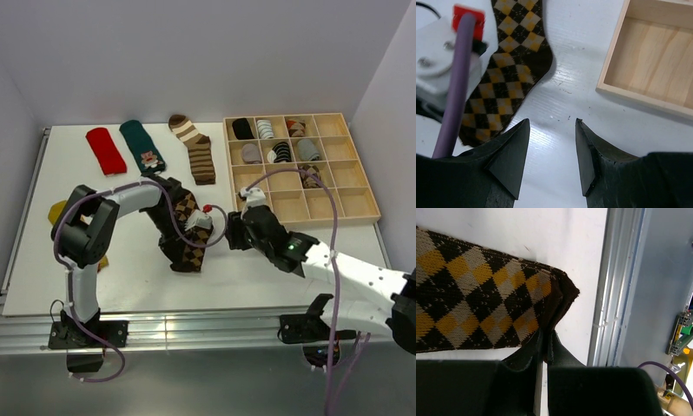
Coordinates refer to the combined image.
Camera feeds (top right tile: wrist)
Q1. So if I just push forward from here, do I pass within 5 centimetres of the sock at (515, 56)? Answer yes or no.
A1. No.

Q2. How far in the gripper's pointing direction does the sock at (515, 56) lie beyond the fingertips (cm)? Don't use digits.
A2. Fourteen centimetres.

